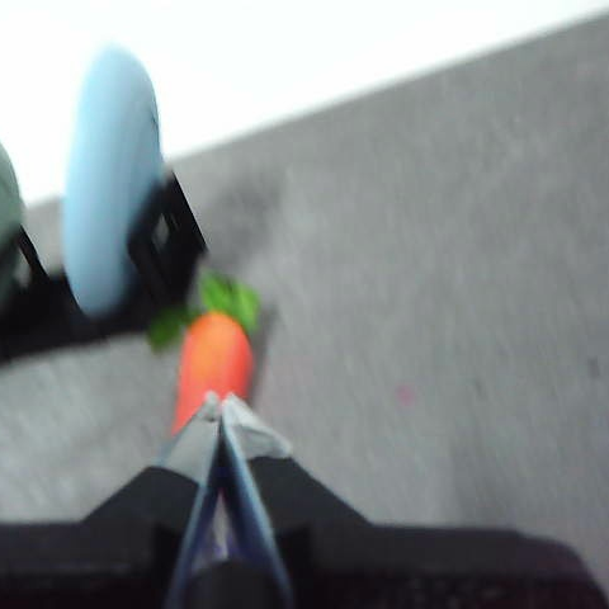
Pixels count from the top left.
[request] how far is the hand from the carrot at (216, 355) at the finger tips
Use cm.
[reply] 21
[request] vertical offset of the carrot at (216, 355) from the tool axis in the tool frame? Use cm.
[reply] down 8
